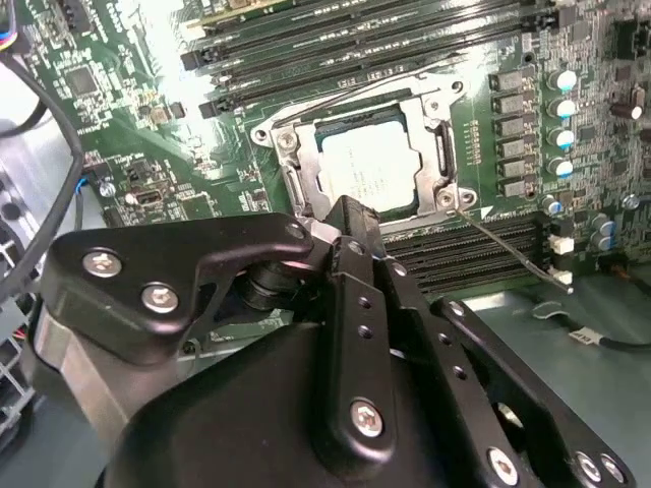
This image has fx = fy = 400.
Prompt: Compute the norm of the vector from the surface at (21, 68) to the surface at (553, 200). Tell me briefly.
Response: The distance is about 262 mm.

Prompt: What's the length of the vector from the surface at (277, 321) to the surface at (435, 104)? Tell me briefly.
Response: Roughly 155 mm in a straight line.

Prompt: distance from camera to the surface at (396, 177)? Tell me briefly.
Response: The camera is 199 mm from the surface at (396, 177).

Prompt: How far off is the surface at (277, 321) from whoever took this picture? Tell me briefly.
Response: That's 252 mm.

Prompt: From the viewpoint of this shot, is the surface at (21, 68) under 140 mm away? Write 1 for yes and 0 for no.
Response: 0

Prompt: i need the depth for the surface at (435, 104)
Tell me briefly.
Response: 186 mm, roughly.

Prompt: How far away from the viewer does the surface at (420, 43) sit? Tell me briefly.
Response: Maybe 177 mm.

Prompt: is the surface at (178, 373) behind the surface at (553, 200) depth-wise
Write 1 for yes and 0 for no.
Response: 0

